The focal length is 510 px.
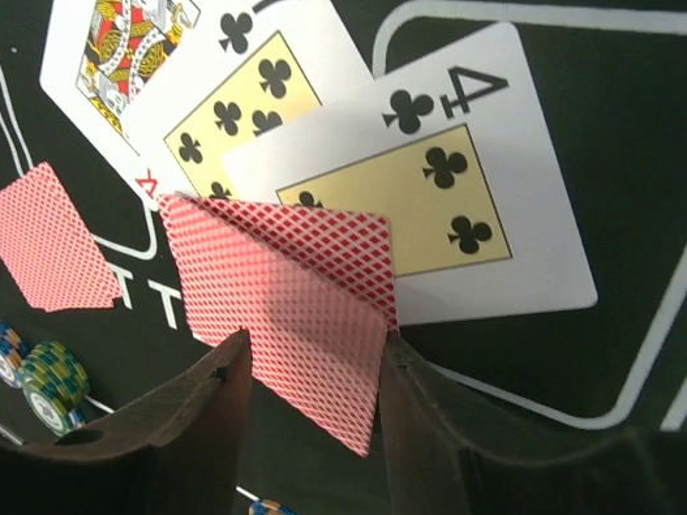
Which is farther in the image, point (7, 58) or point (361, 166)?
point (7, 58)

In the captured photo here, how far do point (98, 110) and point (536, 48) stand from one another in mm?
139

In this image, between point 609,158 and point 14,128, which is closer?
point 609,158

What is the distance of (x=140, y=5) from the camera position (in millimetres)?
140

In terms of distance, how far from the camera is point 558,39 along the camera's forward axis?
0.096 metres

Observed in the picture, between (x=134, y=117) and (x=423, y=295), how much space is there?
107 millimetres

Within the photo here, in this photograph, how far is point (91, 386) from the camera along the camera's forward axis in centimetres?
28.5

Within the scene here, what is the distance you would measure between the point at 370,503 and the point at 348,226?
0.119 m

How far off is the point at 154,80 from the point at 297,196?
0.056 m

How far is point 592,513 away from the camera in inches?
1.70

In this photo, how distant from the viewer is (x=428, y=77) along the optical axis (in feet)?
0.363

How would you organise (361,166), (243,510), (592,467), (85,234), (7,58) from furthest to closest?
(243,510), (85,234), (7,58), (361,166), (592,467)

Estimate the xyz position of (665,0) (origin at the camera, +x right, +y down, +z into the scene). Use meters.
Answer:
(0.052, -0.042, 0.086)

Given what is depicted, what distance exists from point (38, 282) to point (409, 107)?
22.9 centimetres

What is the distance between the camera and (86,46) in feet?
0.520

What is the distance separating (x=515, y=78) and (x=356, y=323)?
7.7 centimetres

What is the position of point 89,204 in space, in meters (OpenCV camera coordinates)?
(-0.101, -0.021, 0.198)

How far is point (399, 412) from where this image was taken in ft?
0.392

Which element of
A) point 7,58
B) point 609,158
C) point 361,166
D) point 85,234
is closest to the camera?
point 609,158

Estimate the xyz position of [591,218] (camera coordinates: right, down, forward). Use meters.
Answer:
(0.051, -0.008, 0.107)

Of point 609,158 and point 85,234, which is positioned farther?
point 85,234

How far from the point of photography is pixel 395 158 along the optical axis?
0.404 feet

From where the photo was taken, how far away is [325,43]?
0.389 ft
